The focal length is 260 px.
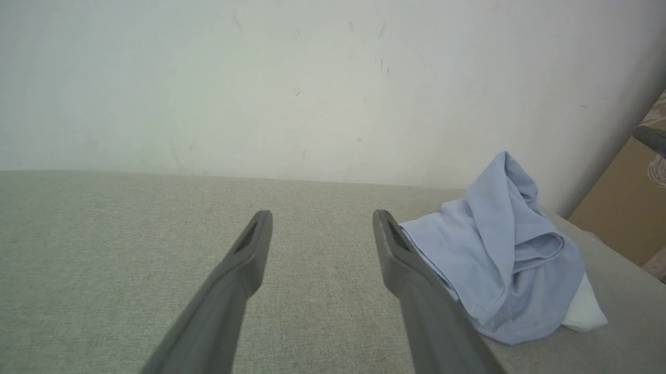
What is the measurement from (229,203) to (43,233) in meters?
0.177

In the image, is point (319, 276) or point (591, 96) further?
point (591, 96)

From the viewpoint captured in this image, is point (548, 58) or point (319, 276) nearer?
point (319, 276)

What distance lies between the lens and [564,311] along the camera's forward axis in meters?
0.228

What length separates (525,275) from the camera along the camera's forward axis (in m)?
0.239

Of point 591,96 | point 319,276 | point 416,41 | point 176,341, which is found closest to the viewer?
point 176,341

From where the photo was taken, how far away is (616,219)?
0.795 metres

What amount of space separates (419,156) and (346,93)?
0.265m

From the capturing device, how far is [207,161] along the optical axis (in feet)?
1.794

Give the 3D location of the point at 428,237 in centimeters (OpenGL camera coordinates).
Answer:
(10.9, -6.3, -28.6)

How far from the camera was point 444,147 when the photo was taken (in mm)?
676

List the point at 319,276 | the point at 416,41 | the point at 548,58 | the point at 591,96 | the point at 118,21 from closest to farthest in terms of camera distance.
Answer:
the point at 319,276 < the point at 118,21 < the point at 416,41 < the point at 548,58 < the point at 591,96

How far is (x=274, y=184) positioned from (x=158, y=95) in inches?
11.05

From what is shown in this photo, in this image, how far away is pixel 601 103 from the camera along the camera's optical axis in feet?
2.401

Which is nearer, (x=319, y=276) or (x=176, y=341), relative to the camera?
(x=176, y=341)

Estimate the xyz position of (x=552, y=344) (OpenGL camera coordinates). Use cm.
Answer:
(20.8, -15.4, -22.9)

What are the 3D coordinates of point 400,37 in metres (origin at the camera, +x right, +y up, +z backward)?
(0.140, 0.288, -0.509)

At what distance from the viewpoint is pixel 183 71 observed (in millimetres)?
453

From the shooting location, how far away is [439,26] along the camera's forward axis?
0.514 m

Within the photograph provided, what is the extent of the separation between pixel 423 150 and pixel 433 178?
103 mm

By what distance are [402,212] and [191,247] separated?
0.277 m

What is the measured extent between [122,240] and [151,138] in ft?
1.070

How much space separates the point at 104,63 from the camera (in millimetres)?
417
